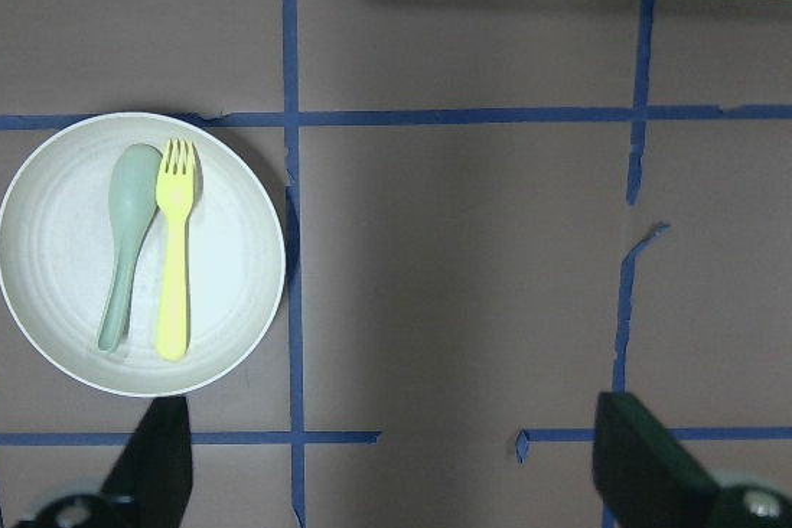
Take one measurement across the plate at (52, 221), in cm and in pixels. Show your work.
True span ≈ 20.5 cm
Edges: (140, 113), (140, 396)
Apparent span = 396 − 113 = 283 px
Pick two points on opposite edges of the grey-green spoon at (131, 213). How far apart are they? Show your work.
True span ≈ 14.2 cm
Edges: (121, 336), (137, 145)
Apparent span = √((137 − 121)² + (336 − 145)²) = 192 px
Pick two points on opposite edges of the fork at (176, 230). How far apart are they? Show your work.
True span ≈ 15.6 cm
Edges: (176, 140), (176, 358)
Apparent span = 358 − 140 = 218 px
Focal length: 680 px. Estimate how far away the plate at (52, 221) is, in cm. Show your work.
Depth = focal length × true span / apparent span = 680 × 20.5 / 283 = 49.3 cm
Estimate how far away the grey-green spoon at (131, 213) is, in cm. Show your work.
Depth = focal length × true span / apparent span = 680 × 14.2 / 192 = 50.3 cm
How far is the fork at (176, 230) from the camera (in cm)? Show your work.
Depth = focal length × true span / apparent span = 680 × 15.6 / 218 = 48.7 cm
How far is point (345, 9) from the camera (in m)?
0.454
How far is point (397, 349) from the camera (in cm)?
50.1
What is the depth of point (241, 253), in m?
0.487
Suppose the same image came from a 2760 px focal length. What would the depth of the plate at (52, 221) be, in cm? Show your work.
Depth = focal length × true span / apparent span = 2760 × 20.5 / 283 = 199.9 cm
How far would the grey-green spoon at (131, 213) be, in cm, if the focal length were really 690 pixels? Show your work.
Depth = focal length × true span / apparent span = 690 × 14.2 / 192 = 51.0 cm
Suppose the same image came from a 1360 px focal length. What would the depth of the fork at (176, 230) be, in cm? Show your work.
Depth = focal length × true span / apparent span = 1360 × 15.6 / 218 = 97.3 cm
